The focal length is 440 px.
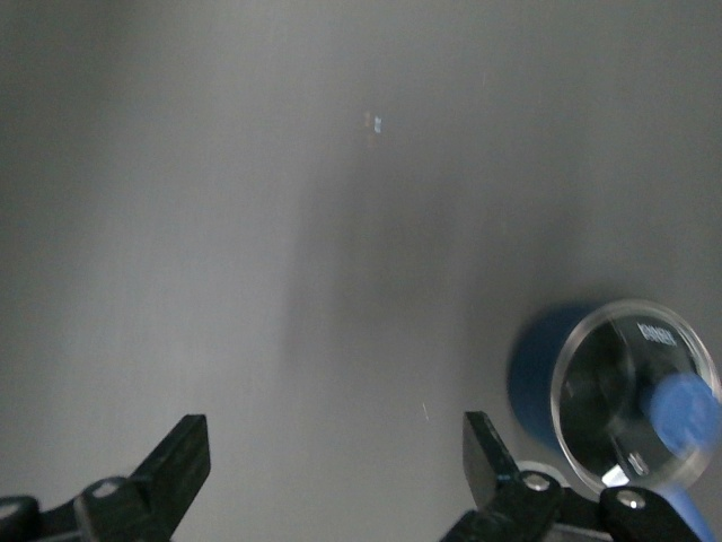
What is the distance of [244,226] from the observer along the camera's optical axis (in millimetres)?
400

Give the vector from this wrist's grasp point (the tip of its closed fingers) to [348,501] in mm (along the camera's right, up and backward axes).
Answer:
(-6, -153, -250)

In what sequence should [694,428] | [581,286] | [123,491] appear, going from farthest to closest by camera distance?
[581,286] → [694,428] → [123,491]

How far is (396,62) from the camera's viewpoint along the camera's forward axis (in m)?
0.433

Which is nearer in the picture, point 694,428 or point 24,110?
point 694,428

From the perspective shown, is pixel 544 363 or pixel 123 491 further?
pixel 544 363

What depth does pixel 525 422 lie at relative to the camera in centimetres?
43.4

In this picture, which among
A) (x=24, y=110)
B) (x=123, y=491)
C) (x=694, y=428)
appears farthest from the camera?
(x=24, y=110)

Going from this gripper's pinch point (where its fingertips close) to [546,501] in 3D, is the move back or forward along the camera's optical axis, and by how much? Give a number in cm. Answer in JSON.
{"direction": "back", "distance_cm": 6.5}

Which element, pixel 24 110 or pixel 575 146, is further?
pixel 575 146

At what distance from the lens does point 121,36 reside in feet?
1.253

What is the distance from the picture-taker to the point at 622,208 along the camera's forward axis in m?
0.481

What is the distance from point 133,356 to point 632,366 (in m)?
0.451

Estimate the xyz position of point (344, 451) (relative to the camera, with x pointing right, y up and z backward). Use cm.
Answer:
(-1.9, -16.6, -41.5)

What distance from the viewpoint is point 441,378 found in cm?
43.6

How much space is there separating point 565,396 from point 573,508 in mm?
333

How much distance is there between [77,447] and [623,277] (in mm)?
561

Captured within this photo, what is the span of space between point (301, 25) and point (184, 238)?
0.231 metres

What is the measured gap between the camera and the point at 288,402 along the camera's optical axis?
405 millimetres

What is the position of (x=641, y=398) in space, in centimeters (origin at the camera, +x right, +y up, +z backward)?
(23.9, -10.5, -37.4)

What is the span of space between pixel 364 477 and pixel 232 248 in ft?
0.818

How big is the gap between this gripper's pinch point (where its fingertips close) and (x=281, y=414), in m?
0.257

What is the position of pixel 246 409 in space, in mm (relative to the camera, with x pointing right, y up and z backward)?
(-108, -121, -397)

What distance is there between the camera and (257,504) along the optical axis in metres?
0.398

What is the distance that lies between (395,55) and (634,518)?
1.429 ft

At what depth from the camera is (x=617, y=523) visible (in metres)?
0.091

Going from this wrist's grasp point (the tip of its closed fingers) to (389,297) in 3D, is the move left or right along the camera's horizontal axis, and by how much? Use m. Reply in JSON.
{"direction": "right", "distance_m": 0.035}
